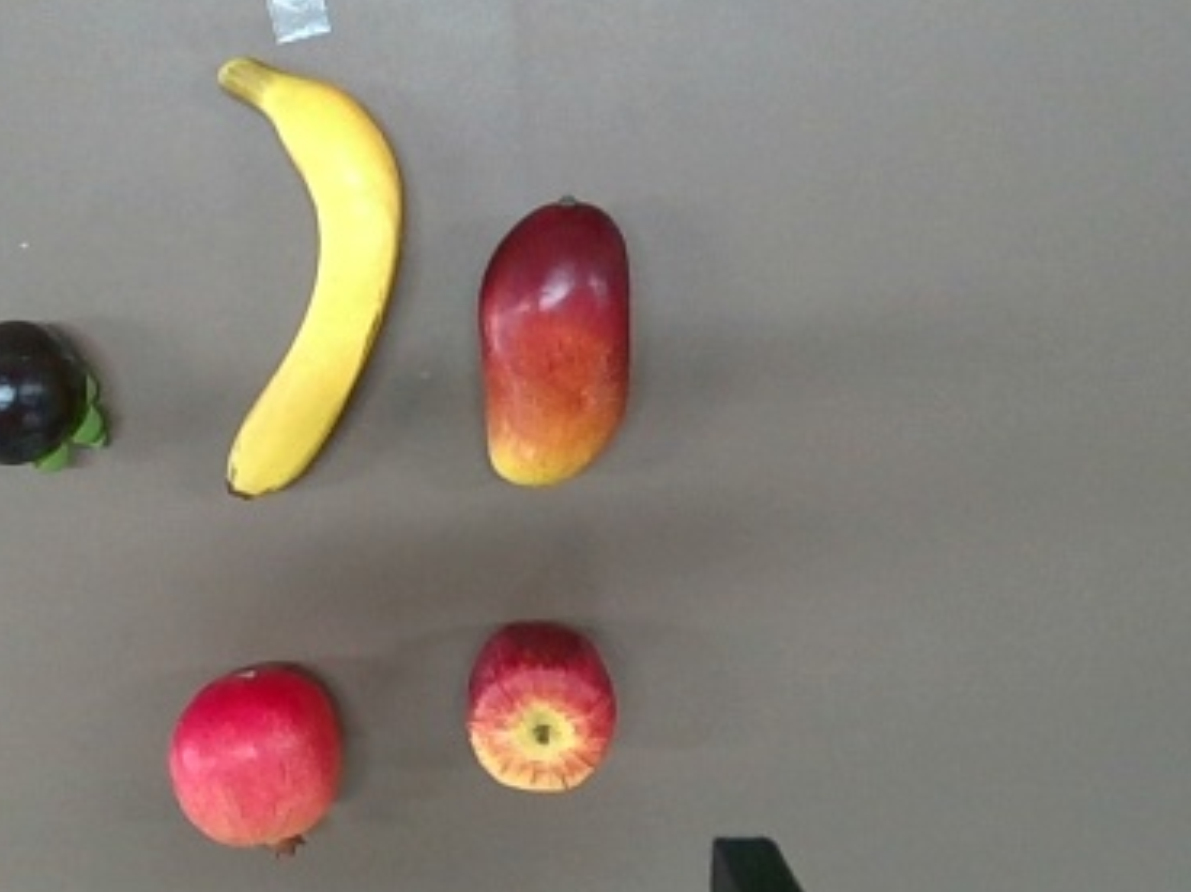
1. Would the apple located at (537, 717) make it through a 4 inches-wide passage? True or false?
true
2. Any idea how far the banana located at (338, 149) is from the apple located at (537, 717)? A rough figure will do.
In the real scene, the banana located at (338, 149) and the apple located at (537, 717) are separated by 10 inches, point to point.
